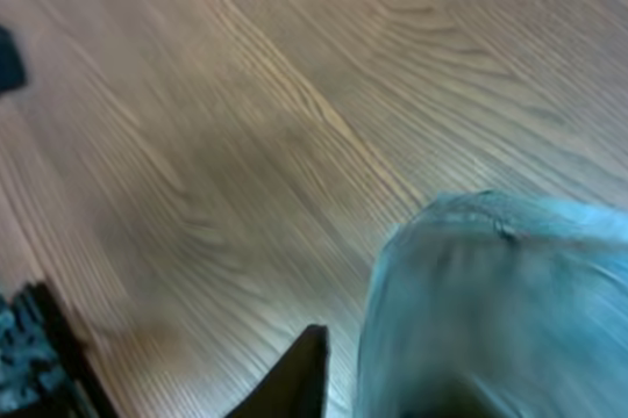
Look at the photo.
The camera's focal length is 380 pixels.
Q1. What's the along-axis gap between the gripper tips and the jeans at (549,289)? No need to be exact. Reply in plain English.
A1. 0.15 m forward.

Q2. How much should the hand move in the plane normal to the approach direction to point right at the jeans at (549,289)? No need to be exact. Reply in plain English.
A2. Shift 0.14 m right and 0.10 m down.

